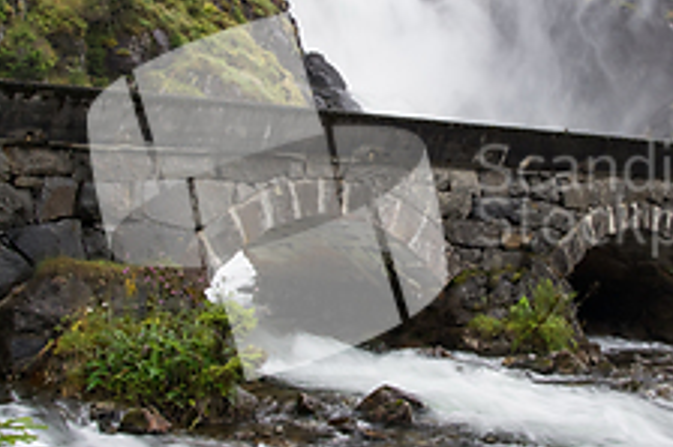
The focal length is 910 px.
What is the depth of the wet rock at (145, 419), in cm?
615.6
